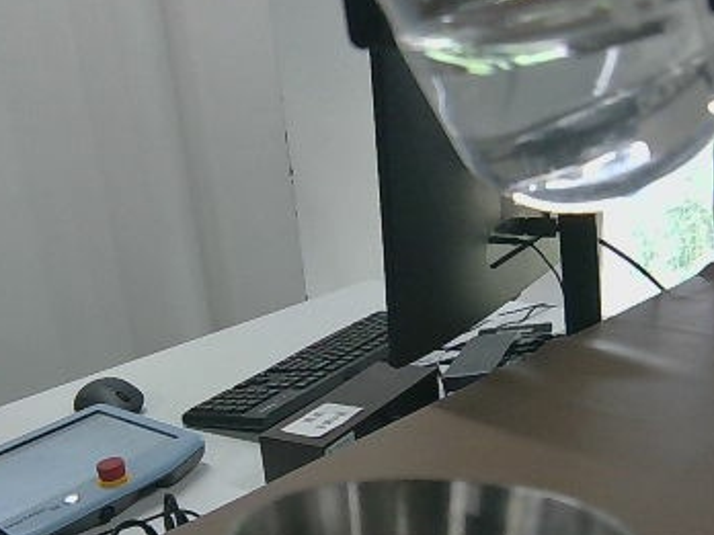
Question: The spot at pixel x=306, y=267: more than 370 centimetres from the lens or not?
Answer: No

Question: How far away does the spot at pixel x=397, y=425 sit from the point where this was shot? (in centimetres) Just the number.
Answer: 85

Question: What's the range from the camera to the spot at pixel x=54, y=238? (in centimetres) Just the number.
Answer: 270

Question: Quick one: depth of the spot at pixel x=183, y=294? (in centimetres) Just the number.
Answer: 265

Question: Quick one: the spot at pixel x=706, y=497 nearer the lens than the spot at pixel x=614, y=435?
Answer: Yes

